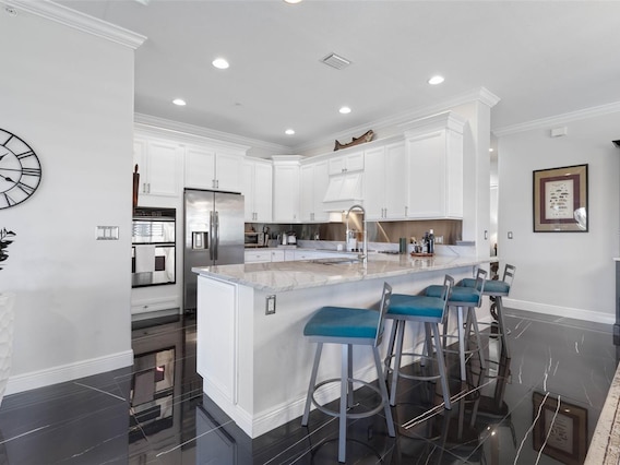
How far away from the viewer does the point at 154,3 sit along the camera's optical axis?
248 centimetres

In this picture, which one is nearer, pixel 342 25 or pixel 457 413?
pixel 457 413

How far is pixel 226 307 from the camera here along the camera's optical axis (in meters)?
2.16

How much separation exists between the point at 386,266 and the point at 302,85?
2443 mm

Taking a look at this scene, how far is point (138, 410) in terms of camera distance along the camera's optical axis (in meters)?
2.17

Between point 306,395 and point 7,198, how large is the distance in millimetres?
2567

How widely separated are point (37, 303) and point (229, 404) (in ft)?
5.47

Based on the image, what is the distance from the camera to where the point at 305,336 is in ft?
6.55

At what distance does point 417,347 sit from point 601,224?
3339 mm

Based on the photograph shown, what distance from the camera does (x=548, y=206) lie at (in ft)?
16.1

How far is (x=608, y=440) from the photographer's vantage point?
1913mm

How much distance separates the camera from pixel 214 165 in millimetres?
5128

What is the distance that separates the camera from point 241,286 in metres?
2.03

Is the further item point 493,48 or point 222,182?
point 222,182

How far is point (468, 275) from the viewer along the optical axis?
391 cm

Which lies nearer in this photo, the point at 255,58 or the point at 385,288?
the point at 385,288

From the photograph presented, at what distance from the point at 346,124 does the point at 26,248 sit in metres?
4.38

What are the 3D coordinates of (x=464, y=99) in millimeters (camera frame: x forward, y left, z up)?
(4085, -1917, 1649)

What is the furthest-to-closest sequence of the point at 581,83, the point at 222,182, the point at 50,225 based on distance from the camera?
the point at 222,182
the point at 581,83
the point at 50,225

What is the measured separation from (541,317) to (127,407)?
204 inches

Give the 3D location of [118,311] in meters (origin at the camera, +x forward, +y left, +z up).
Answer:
(2.84, 1.68, -0.69)

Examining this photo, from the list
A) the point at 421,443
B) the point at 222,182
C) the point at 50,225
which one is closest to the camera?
the point at 421,443

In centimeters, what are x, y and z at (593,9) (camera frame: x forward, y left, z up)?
(252, -215, 170)
